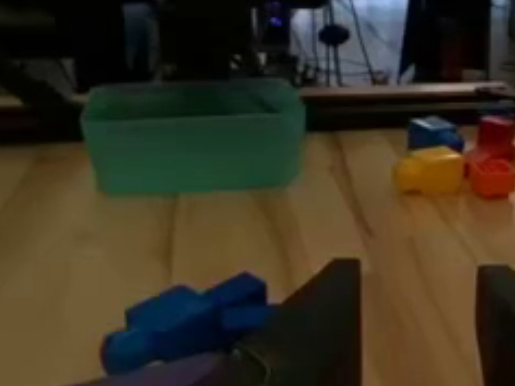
Prompt: After a horizontal flip of the picture, which one should I tell a viewer is the leftmost, the small red block seen at (489,173) or the blue block seen at (243,288)?
Response: the small red block

Prompt: Rotate this picture by 180°. Which side is the small red block seen at (489,173) on relative to the blue block seen at (243,288), right or left?
Response: left

Prompt: Taking image rows numbered from the top, is the row of the small red block seen at (489,173) minus the row of the blue block seen at (243,288) positive or negative?
Response: negative

Prompt: If y grows downward from the top of the photo, does the blue block seen at (243,288) have a bigger y than the small red block seen at (489,173)?
Response: yes

